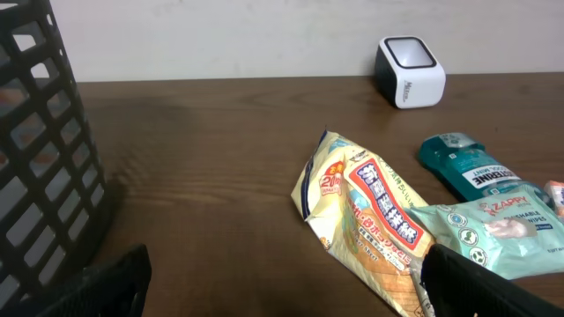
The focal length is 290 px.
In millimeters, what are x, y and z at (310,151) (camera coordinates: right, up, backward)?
(36, 9, -388)

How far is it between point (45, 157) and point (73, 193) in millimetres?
49

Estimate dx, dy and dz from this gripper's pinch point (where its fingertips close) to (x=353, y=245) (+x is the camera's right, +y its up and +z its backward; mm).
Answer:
(59, -38, -142)

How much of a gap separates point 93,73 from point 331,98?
470 mm

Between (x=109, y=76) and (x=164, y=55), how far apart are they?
0.12 metres

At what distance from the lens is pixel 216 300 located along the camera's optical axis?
23.3 cm

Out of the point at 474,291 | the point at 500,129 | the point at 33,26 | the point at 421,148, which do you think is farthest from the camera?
the point at 500,129

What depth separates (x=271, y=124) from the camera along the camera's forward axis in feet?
1.45

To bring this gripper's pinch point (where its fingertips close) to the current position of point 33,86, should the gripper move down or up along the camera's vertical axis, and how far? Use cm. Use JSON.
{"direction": "up", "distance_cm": 7.9}

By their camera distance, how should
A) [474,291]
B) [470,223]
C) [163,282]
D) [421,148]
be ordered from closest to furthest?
[474,291] → [470,223] → [163,282] → [421,148]

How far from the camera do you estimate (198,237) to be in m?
0.28

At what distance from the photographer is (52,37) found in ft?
0.62

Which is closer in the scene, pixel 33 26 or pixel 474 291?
pixel 474 291

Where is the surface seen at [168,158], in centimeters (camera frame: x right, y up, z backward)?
(-15.2, 0.0, -37.7)

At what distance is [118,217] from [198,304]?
0.453 ft

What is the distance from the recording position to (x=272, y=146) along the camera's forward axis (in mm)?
398

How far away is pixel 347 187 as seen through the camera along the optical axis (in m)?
0.26

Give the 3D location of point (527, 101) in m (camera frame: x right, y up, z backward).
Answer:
(0.433, 0.102, -0.504)

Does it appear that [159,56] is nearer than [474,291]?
No

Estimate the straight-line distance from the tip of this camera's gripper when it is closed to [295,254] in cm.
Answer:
18.0

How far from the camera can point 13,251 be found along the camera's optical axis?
16.7cm

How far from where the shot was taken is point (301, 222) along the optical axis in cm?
29.5

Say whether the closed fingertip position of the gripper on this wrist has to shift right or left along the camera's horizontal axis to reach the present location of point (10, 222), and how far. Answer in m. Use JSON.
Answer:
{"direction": "left", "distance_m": 0.157}

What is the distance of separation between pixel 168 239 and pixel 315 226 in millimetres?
143

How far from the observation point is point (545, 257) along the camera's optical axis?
8.31 inches

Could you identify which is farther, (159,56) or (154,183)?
(159,56)

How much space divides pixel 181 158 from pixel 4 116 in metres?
0.22
